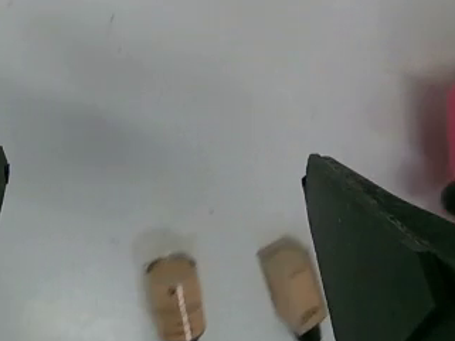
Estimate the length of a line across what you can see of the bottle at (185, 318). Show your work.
Physical size ≈ 3.3 cm
Edge pixels: (157, 323), (203, 316)
Size in pixels = √((203 − 157)² + (323 − 316)²) = 47 px
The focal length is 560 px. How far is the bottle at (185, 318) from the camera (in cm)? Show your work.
Distance = focal length × physical size ÷ size in pixels = 560 × 3.3 ÷ 47 = 39.3 cm
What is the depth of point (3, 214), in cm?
36.1
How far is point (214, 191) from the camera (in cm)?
42.1
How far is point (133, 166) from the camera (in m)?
0.392
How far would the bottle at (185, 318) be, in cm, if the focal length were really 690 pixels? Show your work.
Distance = focal length × physical size ÷ size in pixels = 690 × 3.3 ÷ 47 = 48.4 cm
